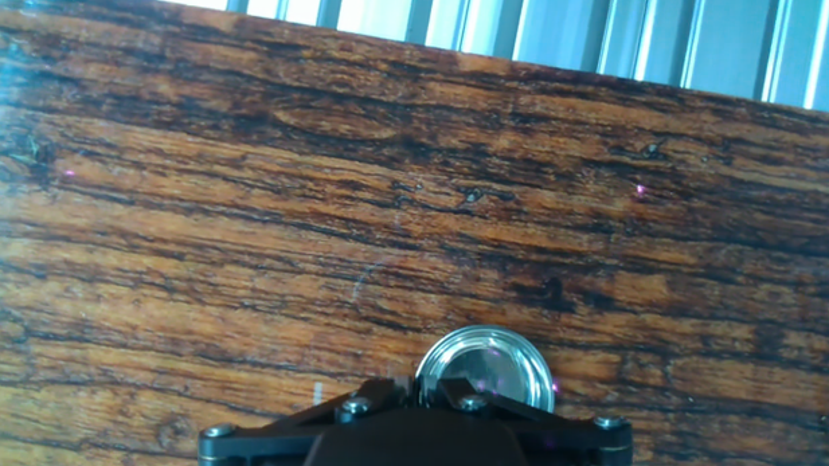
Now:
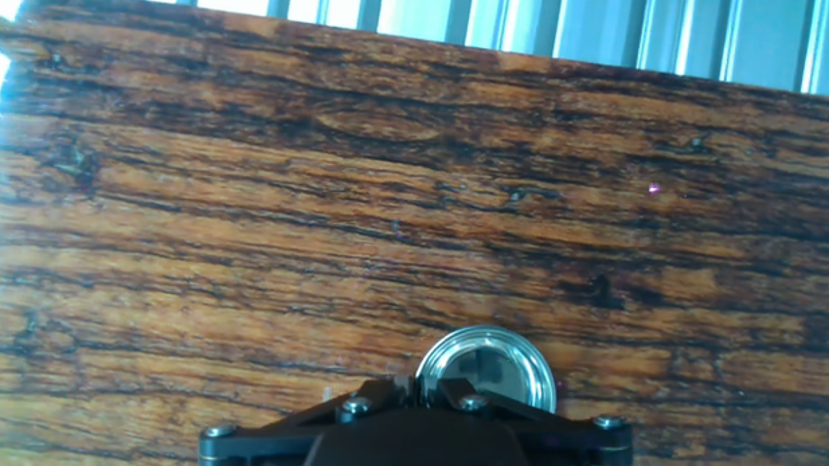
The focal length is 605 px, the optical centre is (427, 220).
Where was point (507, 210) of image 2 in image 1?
[462, 211]
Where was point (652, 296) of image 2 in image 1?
[604, 300]
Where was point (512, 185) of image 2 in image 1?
[468, 187]
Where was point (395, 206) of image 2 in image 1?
[351, 204]
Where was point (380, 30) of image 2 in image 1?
[340, 27]
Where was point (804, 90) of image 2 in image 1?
[763, 99]
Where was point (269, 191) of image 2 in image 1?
[223, 186]
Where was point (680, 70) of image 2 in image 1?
[639, 76]
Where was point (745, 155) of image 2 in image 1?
[701, 161]
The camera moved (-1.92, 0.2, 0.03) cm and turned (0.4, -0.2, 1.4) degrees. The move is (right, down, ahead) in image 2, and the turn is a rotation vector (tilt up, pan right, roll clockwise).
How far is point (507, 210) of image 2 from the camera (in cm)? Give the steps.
Same point in image 1: (462, 211)
Lens distortion: small
With the camera's turn undone = (462, 211) rotated by (-0.4, 0.2, -1.4) degrees = (464, 214)
Parallax in x = 464 - 507 = -43 px
Pixels from centre = 464 - 427 = 37 px
Depth = (focal length · move right - pixels from centre · move ahead) / parallax = (605 · (-1.92) - 37 · 0.03) / (-43) = (-1161.6 - 1.11) / (-43) = -1162.71 / (-43) = 27.0 cm
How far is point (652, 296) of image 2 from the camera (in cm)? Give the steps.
Same point in image 1: (604, 300)
Lens distortion: small
With the camera's turn undone = (604, 300) rotated by (-0.4, 0.2, -1.4) degrees = (608, 300)
Parallax in x = 608 - 652 = -44 px
Pixels from centre = 608 - 427 = 181 px
Depth = (focal length · move right - pixels from centre · move ahead) / parallax = (605 · (-1.92) - 181 · 0.03) / (-44) = (-1161.6 - 5.43) / (-44) = -1167.03 / (-44) = 26.5 cm
